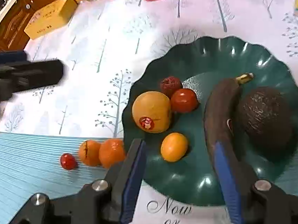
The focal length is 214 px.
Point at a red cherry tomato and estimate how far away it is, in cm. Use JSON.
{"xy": [67, 160], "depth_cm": 28.9}
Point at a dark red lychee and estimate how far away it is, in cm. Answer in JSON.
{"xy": [170, 85], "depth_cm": 29.9}
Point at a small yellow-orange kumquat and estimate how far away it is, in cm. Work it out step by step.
Location: (174, 146)
Endpoints: (162, 158), (184, 136)
Size in the image = sqrt((184 - 162)^2 + (158 - 136)^2) = 31 px
Actual size: about 3.8 cm
Distance = focal length * actual size / size in the image = 214 * 3.8 / 31 = 26.2 cm
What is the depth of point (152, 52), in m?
0.384
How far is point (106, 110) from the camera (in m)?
0.345
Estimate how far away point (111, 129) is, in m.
0.323
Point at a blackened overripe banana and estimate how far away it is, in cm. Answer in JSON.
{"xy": [220, 114], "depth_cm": 24.6}
